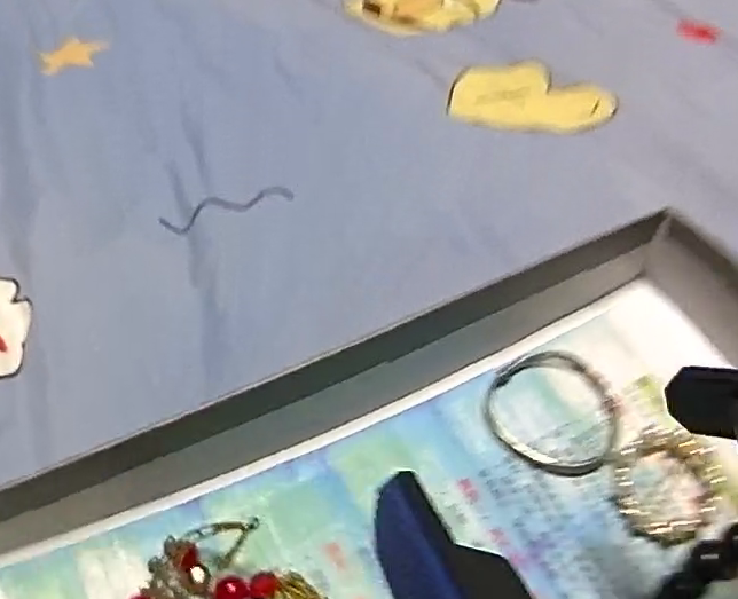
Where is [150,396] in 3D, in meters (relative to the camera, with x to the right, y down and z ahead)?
(-0.071, 0.032, 0.223)

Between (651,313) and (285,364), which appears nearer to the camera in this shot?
(285,364)

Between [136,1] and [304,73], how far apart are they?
0.548 feet

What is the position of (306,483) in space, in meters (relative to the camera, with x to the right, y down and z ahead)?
(-0.017, 0.054, 0.204)

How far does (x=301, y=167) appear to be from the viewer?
1.033 feet

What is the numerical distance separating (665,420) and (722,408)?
8.2 cm

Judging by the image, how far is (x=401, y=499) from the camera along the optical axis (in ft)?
0.357

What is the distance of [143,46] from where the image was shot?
1.311ft

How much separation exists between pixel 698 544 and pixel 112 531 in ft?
0.583

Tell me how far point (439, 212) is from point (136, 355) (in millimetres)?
140

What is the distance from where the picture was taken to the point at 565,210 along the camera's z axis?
1.012ft

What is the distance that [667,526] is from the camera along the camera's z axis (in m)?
0.204

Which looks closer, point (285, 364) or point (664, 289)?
point (285, 364)

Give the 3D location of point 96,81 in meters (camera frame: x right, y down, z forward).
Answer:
(-0.150, -0.127, 0.368)

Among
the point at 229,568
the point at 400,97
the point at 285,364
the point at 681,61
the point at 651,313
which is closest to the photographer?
the point at 229,568

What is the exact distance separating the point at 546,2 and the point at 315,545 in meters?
0.438

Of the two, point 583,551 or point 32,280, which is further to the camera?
point 32,280

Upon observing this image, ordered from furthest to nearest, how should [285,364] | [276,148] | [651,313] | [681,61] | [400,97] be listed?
[681,61]
[400,97]
[276,148]
[651,313]
[285,364]

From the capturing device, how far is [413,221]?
0.966ft

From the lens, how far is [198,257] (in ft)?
0.890

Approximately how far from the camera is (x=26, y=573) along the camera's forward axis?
17.1cm

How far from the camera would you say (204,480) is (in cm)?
19.8

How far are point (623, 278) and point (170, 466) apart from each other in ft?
0.595
